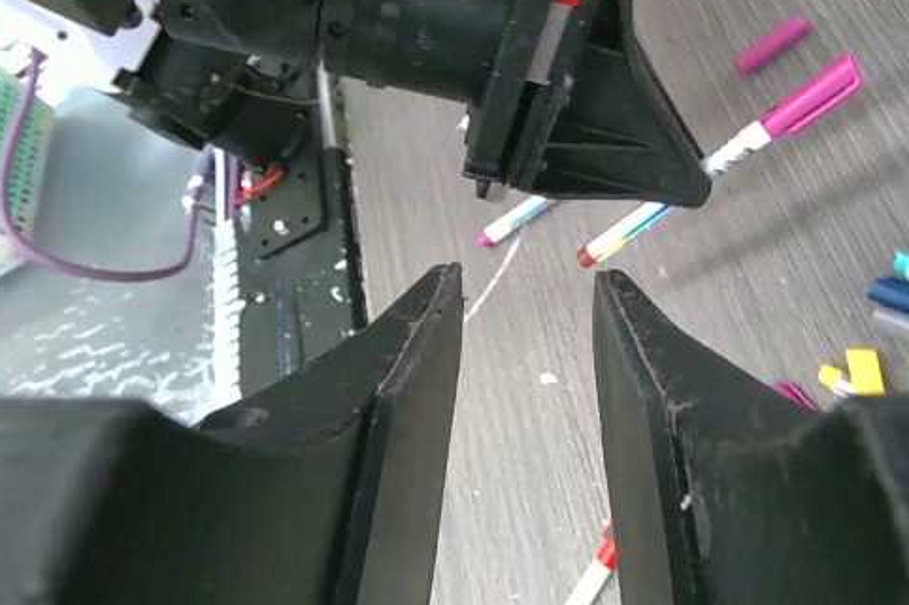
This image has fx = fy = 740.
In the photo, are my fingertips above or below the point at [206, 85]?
In the photo, the fingertips are below the point at [206, 85].
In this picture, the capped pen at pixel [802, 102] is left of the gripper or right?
To grasp the capped pen at pixel [802, 102], the jaws have to slide right.
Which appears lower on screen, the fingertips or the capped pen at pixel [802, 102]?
The fingertips are lower in the frame.
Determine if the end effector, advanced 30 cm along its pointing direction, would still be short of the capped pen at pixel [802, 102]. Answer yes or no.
No
